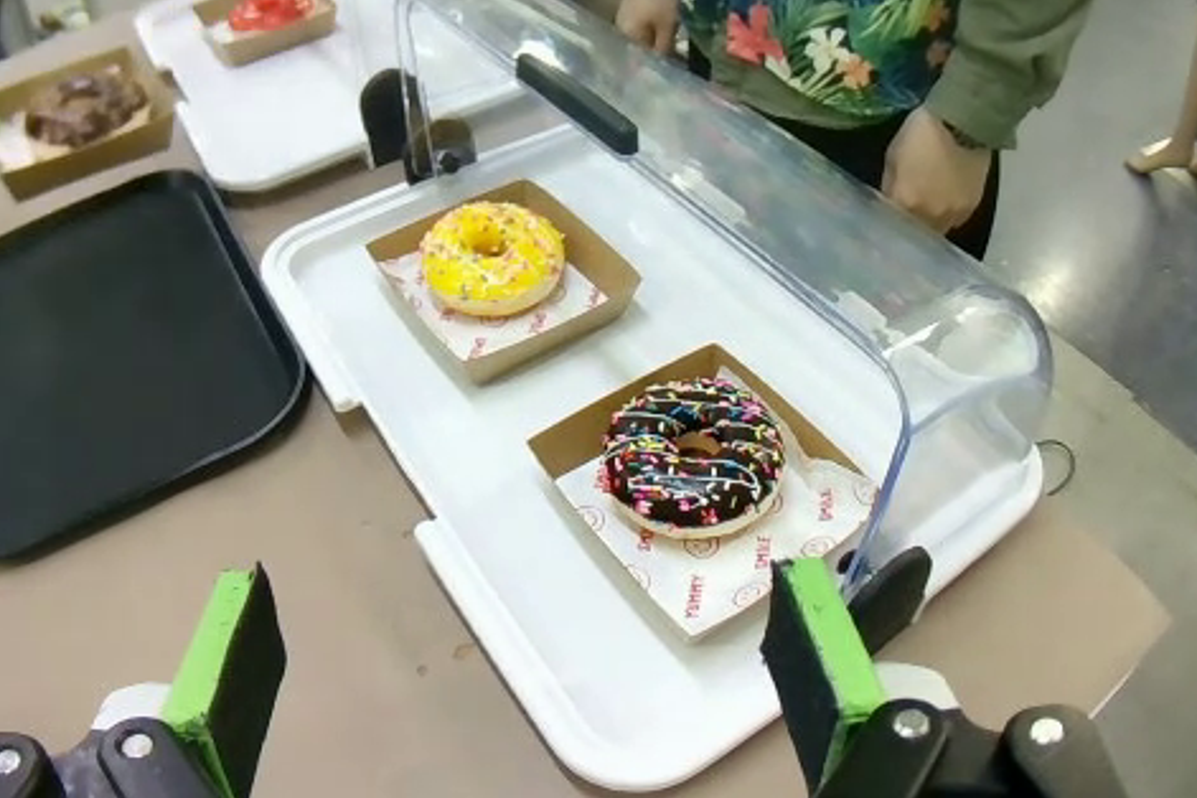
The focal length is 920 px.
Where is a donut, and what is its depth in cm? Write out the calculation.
Pixel: (695, 451)
Opposite edges: (603, 458), (781, 458)
Apparent span = 781 - 603 = 178 px
Actual span ~ 9.1 cm
Distance from the camera = focal length * actual span / apparent span = 920 * 9.1 / 178 = 47.0 cm
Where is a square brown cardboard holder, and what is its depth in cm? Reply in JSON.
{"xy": [588, 250], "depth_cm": 61.0}
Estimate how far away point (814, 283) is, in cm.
34.7
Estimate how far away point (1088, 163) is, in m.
2.04
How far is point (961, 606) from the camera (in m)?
0.42
